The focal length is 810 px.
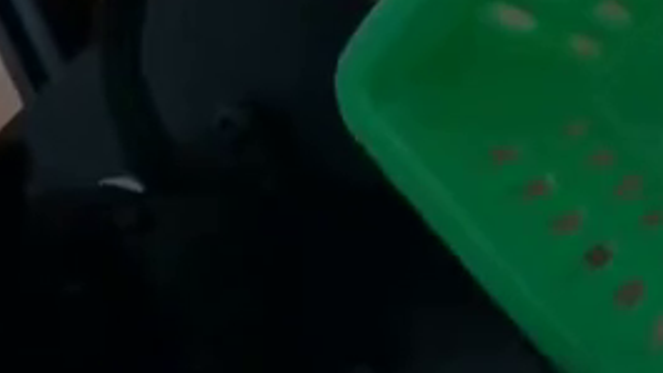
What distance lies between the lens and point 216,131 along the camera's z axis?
16.8cm

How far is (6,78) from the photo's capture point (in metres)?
0.245

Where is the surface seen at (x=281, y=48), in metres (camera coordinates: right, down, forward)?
(-0.009, -0.027, 0.172)

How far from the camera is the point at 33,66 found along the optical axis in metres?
0.230

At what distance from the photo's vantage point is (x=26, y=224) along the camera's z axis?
12.4 cm

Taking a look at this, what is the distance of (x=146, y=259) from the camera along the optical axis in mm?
129

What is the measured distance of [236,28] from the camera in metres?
0.176

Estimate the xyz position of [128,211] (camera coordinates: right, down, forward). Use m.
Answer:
(-0.034, 0.005, 0.146)

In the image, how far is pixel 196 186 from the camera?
0.164m

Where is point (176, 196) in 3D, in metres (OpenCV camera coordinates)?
(-0.029, 0.002, 0.163)

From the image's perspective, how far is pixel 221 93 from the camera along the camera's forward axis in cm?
17.9

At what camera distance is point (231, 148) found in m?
0.170
